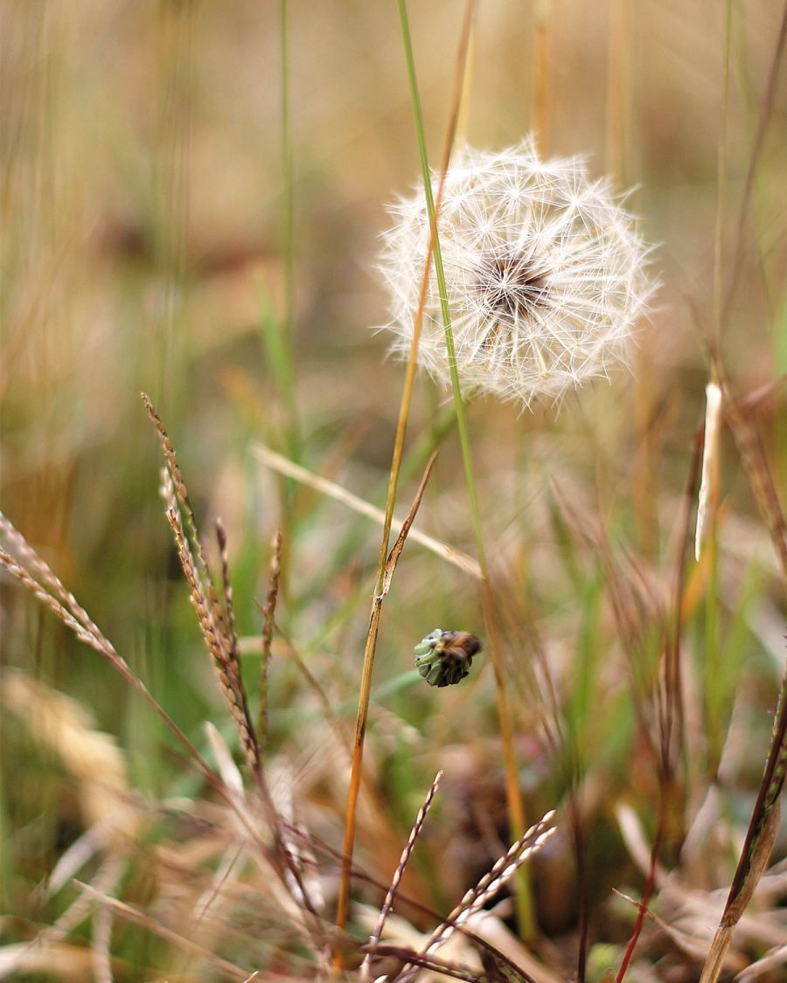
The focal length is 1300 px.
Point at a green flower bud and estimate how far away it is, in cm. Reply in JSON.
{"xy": [446, 655], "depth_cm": 19.5}
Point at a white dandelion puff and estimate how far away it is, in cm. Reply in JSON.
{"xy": [519, 273], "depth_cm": 22.5}
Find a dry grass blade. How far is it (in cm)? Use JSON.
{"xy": [226, 657], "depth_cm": 18.9}
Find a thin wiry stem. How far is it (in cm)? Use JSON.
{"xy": [365, 715], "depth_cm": 19.8}
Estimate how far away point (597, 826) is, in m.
0.278
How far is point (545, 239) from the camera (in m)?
0.226
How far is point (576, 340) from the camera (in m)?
0.221
